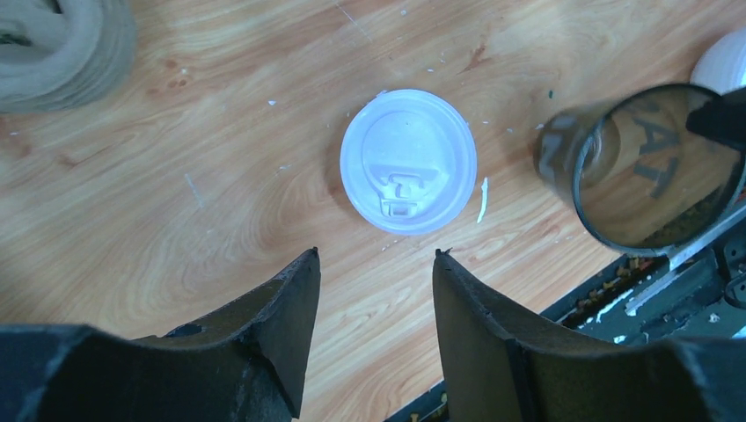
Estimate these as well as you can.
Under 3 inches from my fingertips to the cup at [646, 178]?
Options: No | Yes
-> No
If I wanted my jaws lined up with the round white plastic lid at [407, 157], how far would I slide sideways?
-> 0.8 inches right
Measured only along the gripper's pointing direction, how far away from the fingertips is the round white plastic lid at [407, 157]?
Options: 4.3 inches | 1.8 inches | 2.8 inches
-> 4.3 inches
